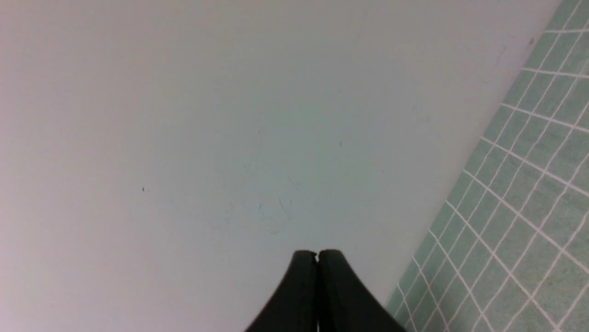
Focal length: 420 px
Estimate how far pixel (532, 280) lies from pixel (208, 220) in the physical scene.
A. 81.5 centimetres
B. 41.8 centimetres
B.
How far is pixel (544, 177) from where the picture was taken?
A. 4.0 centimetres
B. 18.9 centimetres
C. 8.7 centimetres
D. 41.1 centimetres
D.
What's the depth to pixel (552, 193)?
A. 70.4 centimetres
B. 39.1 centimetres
B.
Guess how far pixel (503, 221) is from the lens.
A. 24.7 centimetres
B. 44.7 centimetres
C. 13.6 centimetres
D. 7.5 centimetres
B.
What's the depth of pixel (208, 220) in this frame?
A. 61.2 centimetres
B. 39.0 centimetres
A.
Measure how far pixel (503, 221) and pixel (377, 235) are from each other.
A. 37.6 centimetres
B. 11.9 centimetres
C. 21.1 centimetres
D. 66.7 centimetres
C.
